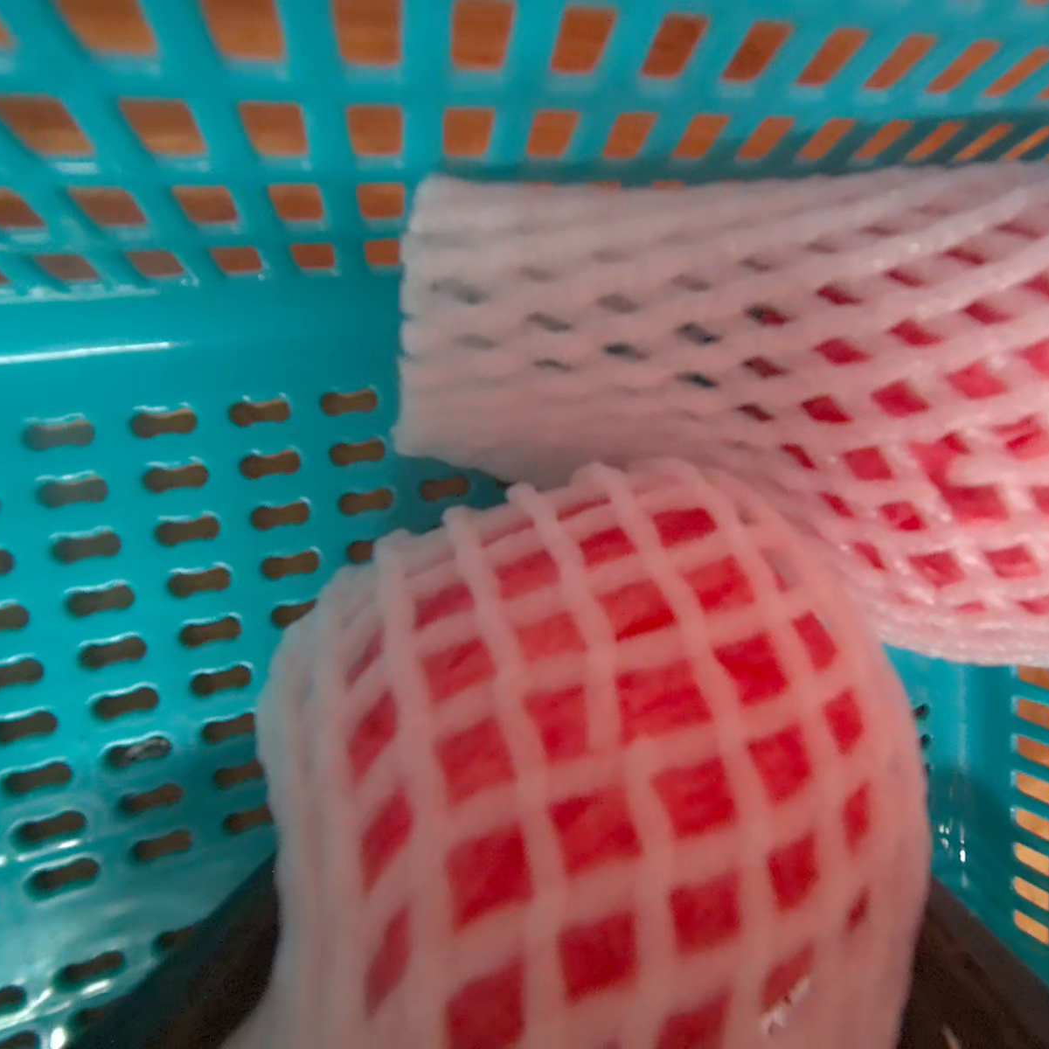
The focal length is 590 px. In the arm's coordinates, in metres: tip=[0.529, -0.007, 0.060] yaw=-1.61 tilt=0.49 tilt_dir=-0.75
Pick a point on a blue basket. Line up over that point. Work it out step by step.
Blue basket: at (86, 198)
Where the gripper would land: (537, 735)
Gap right in the image ≈ -0.066 m
Gap up in the image ≈ 0.089 m
Image right, in the arm's axes = (cos(yaw), sin(yaw)) = (cos(-1.61), sin(-1.61)) = (-0.039, -0.999)
Image up, in the arm's axes = (-sin(yaw), cos(yaw)) = (0.999, -0.039)
Move = gap right · image right + gap up · image up = -0.066 · (-0.039, -0.999) + 0.089 · (0.999, -0.039) = (0.091, 0.062) m
Goal = tip + move = (0.529, -0.007) + (0.091, 0.062) = (0.620, 0.055) m
Length of the move = √(0.091² + 0.062²) = 0.110 m
Lined up before moving (within 0.02 m)? 0.110 ≥ 0.02, so no
